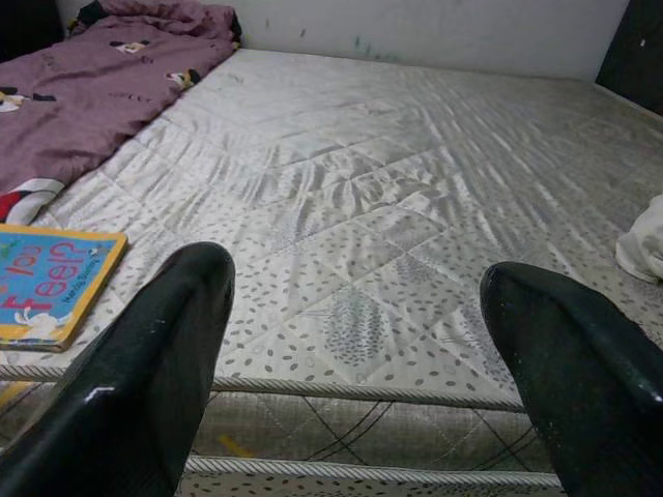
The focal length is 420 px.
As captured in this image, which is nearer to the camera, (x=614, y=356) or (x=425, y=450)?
(x=614, y=356)

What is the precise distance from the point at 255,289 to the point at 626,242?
18.13 inches

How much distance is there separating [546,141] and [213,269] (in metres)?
0.990

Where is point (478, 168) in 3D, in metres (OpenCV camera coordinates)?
(0.258, -0.147, 0.758)

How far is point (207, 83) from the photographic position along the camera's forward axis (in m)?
1.028

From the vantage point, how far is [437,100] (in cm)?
108.4

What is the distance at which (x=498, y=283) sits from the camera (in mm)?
94

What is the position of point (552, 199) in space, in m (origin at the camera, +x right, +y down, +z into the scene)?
(0.354, -0.083, 0.684)

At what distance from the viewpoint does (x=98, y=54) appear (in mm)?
1037

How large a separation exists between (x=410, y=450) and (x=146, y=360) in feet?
1.117

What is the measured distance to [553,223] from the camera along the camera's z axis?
618 mm

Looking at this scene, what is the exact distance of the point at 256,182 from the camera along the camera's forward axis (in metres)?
0.639

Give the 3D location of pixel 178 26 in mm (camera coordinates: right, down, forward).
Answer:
(-463, -668, 1254)

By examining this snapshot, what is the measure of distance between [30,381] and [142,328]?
36.2 centimetres

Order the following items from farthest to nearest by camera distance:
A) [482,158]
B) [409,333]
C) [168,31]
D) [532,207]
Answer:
[168,31] > [482,158] > [532,207] > [409,333]

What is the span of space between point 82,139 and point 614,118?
48.69 inches

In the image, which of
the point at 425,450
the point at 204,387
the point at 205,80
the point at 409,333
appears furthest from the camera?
the point at 205,80

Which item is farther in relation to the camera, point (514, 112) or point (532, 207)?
point (514, 112)

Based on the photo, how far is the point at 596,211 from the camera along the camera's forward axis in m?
0.665

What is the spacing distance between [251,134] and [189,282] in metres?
0.761

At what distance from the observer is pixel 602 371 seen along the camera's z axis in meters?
0.062

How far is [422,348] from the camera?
0.400 meters

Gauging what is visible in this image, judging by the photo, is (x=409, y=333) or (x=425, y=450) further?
(x=409, y=333)
